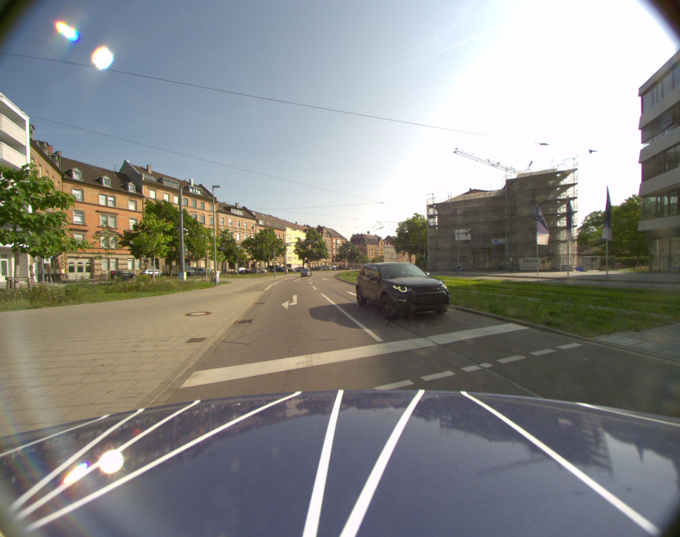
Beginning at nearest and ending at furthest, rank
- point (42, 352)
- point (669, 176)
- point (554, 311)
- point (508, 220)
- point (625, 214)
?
1. point (42, 352)
2. point (554, 311)
3. point (669, 176)
4. point (508, 220)
5. point (625, 214)

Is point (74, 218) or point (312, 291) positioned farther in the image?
point (74, 218)

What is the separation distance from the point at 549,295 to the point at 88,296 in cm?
2254

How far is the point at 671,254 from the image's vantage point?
26.1 m

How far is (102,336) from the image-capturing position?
19.1 feet

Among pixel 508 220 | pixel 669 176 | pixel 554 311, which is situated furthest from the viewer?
pixel 508 220

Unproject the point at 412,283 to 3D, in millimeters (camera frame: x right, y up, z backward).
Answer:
(2100, -375, -7067)

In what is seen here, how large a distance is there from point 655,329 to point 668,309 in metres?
3.51

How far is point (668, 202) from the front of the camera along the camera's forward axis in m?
24.0

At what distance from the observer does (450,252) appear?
44214mm

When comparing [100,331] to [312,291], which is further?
[312,291]

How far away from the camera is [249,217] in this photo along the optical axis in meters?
69.5

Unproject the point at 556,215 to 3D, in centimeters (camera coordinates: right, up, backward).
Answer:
(3171, 821, -3521)

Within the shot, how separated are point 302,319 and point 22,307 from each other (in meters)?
10.7

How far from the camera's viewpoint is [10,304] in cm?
921

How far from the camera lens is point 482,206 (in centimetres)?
4171

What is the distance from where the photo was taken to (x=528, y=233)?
3770 cm

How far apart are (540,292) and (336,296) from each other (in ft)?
33.5

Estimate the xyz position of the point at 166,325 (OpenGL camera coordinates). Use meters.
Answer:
(-5.13, -1.58, -7.00)

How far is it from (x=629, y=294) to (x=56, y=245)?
83.4 ft

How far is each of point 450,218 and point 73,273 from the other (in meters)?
63.6

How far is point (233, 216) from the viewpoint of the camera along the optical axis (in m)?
64.9

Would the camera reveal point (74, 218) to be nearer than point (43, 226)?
No
